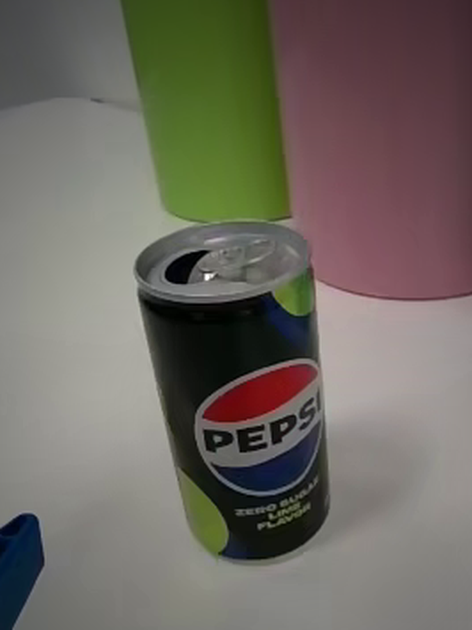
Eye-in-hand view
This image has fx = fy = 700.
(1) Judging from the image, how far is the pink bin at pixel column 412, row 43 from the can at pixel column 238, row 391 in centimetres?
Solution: 19.7 cm
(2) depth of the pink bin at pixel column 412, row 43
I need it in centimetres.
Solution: 30.8 cm
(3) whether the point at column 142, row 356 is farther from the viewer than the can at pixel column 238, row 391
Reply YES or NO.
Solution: YES
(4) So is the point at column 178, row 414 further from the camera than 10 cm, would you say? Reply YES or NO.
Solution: YES
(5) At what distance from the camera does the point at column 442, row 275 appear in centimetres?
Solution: 36.4 cm
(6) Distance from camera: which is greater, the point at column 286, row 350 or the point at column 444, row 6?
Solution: the point at column 444, row 6
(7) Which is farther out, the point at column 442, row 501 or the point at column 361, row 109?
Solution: the point at column 361, row 109
